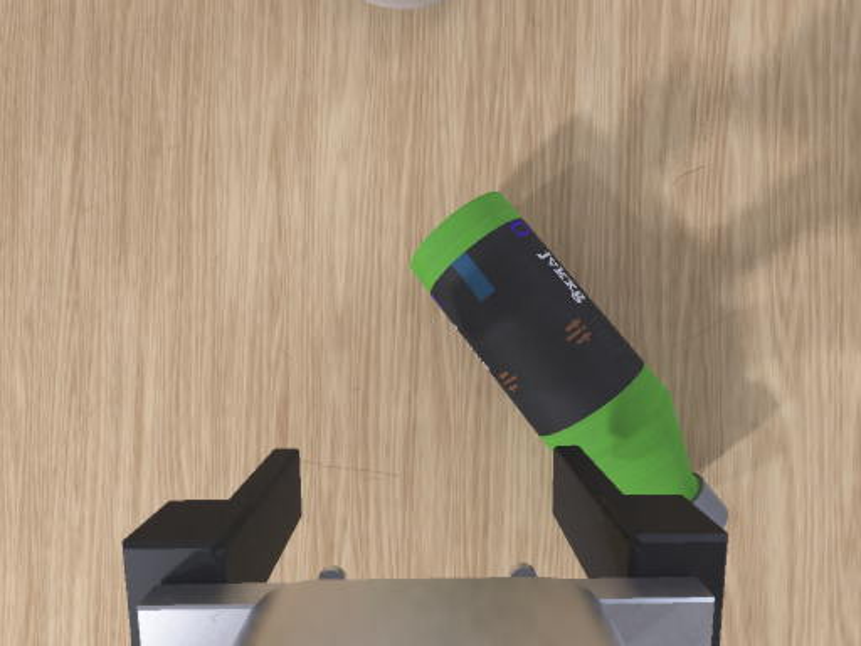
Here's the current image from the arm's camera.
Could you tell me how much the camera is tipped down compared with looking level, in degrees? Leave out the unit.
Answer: 77
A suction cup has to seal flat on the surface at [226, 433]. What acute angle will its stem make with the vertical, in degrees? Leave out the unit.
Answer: 0
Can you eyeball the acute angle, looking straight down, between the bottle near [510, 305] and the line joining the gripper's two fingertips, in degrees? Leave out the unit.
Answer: 53
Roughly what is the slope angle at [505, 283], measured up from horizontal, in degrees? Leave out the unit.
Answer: 5
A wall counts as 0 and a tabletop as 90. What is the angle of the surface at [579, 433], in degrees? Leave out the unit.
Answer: 65
